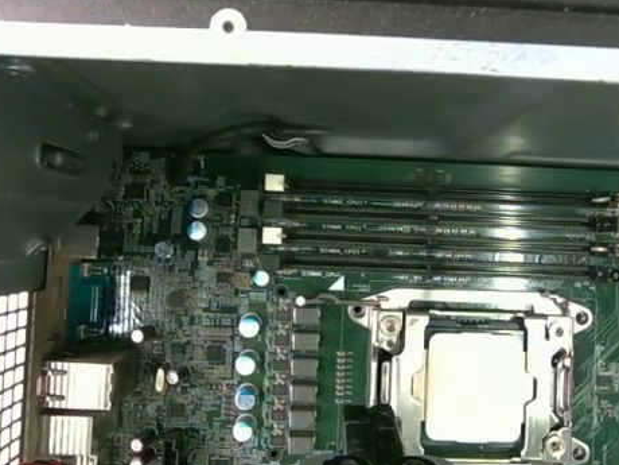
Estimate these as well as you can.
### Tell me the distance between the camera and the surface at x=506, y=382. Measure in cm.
21.4

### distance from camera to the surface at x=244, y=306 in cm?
22.2

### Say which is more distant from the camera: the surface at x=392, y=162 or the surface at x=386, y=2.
surface at x=392, y=162

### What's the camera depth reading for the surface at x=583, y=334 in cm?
22.2

